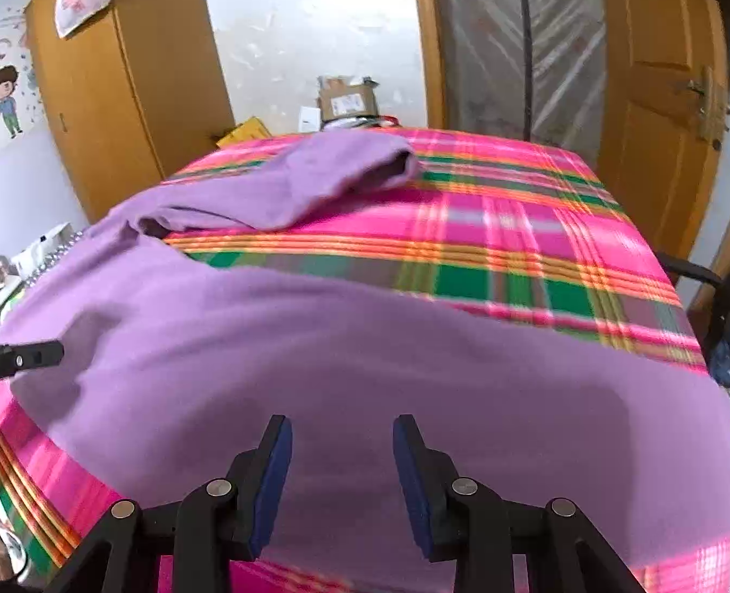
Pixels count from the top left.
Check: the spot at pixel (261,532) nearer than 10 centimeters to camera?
Yes.
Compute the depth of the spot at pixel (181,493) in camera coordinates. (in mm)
121 millimeters.
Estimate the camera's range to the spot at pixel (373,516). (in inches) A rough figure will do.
4 inches.
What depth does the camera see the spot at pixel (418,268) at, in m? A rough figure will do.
0.24 meters.
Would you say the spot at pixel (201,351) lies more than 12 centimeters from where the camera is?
Yes.
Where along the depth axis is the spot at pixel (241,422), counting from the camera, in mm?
151 millimeters.
